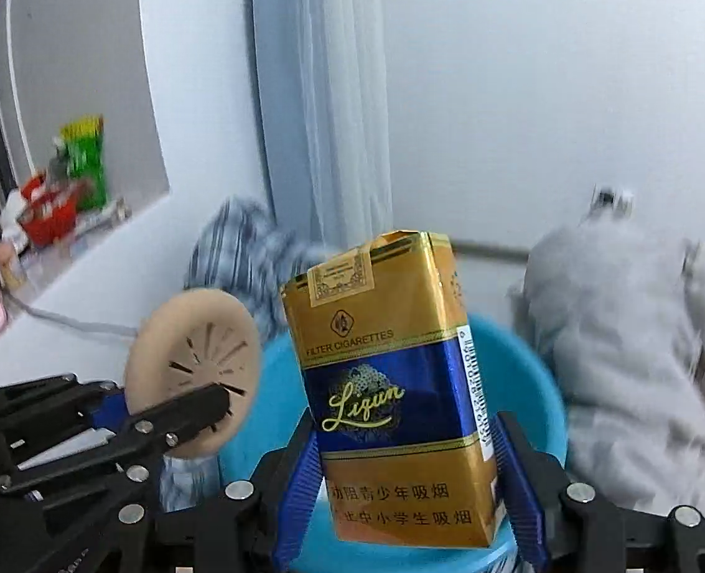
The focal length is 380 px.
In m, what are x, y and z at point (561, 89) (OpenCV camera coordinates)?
(0.674, -0.690, 1.031)

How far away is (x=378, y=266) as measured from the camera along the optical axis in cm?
9.6

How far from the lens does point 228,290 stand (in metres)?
0.560

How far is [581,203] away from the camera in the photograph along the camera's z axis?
1.223 meters

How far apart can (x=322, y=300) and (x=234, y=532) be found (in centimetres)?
6.3

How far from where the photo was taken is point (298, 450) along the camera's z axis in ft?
0.306

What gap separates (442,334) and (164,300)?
73.6cm

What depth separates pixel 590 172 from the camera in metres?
1.146

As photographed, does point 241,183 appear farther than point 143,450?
Yes

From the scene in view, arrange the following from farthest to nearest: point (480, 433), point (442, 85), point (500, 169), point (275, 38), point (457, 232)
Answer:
point (457, 232) > point (500, 169) > point (442, 85) > point (275, 38) > point (480, 433)

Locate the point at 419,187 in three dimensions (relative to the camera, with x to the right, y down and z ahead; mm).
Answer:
(255, -395, 1467)

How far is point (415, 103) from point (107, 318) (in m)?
1.192

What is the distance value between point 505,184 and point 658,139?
62.4cm

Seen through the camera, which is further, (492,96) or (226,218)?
(492,96)

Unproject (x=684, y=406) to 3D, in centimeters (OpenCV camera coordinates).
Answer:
(33.8, 11.8, 26.8)

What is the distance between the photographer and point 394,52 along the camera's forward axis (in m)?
1.185

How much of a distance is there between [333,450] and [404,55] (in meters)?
1.397

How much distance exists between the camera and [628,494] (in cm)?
21.8

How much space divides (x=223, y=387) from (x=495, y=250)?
1.486 m

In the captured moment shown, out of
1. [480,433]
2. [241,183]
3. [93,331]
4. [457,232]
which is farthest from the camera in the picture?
[457,232]

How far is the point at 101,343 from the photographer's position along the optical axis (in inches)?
21.95

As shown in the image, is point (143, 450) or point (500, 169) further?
point (500, 169)

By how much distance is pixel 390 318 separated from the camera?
94 mm
